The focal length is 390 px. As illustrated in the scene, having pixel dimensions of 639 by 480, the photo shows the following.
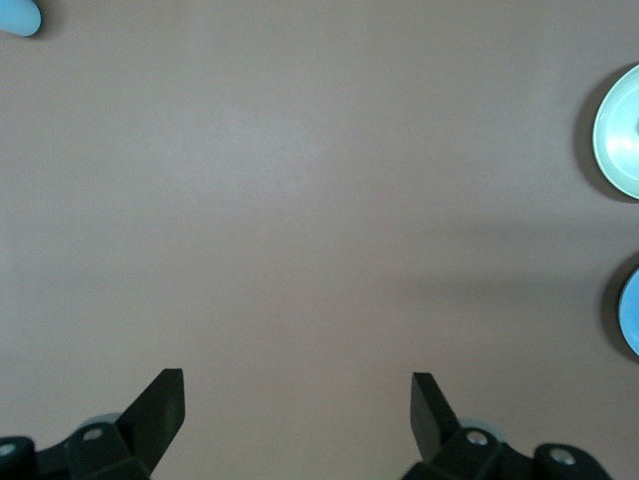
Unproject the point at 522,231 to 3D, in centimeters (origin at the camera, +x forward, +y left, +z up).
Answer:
(58.2, -30.2, 1.9)

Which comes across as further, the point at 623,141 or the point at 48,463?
the point at 623,141

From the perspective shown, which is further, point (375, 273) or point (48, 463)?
point (375, 273)

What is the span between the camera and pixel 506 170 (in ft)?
1.876

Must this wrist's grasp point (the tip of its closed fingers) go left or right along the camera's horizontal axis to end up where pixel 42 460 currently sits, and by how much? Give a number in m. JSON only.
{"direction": "left", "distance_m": 0.065}

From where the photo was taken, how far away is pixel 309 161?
23.58 inches

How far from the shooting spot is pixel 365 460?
25.97 inches

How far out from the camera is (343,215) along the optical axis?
606 millimetres

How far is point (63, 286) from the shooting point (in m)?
0.673

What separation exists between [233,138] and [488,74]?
392mm

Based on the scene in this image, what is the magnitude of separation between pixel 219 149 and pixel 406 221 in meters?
0.315

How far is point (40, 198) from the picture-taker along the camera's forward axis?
2.143ft

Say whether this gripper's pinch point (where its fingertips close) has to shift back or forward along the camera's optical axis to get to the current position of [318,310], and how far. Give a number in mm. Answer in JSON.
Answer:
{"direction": "forward", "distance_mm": 468}

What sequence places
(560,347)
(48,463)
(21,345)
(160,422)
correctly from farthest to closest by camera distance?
(21,345)
(560,347)
(160,422)
(48,463)

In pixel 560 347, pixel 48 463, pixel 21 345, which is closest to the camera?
pixel 48 463

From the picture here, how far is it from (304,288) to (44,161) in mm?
484

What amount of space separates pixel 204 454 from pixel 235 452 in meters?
0.059

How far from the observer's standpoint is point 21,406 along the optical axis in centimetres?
71.7

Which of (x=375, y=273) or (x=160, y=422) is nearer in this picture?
(x=160, y=422)

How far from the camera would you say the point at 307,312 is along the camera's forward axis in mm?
634

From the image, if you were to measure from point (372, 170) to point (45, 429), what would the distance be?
30.02 inches

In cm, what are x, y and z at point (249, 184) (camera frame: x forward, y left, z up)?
(61.3, 11.6, 9.4)

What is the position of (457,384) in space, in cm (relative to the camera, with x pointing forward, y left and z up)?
(62.6, -21.9, -22.8)

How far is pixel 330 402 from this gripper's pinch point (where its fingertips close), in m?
0.529

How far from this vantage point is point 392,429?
647mm

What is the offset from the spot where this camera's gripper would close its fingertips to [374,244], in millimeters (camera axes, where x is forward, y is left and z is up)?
(443, -92, 62)

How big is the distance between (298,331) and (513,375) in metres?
0.354
